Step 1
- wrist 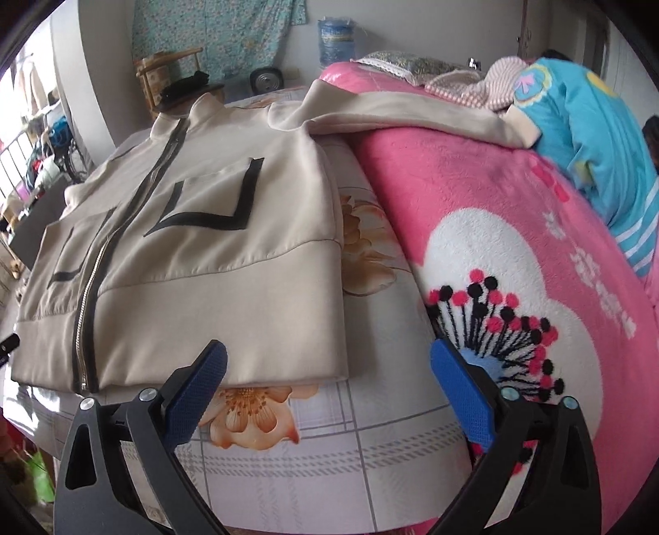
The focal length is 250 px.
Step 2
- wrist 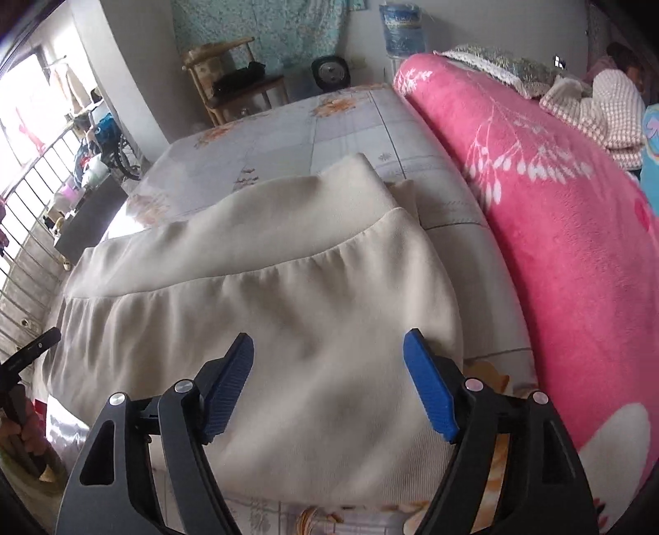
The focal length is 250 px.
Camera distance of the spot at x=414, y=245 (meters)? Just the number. 0.134
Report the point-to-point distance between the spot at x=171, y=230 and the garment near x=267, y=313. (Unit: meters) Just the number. 0.143
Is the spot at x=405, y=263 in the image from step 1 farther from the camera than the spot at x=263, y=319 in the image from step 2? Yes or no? Yes
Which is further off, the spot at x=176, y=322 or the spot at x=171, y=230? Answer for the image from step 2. spot at x=171, y=230
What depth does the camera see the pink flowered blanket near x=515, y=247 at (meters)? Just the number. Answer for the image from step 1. 0.150
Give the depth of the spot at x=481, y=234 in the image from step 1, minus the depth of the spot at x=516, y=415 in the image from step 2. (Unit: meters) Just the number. 0.106
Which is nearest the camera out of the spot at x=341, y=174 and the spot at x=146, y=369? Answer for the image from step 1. spot at x=146, y=369
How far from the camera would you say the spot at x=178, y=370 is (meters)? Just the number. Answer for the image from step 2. 0.142
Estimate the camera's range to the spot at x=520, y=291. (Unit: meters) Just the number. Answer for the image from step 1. 0.130
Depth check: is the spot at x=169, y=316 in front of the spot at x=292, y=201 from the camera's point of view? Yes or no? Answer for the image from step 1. Yes
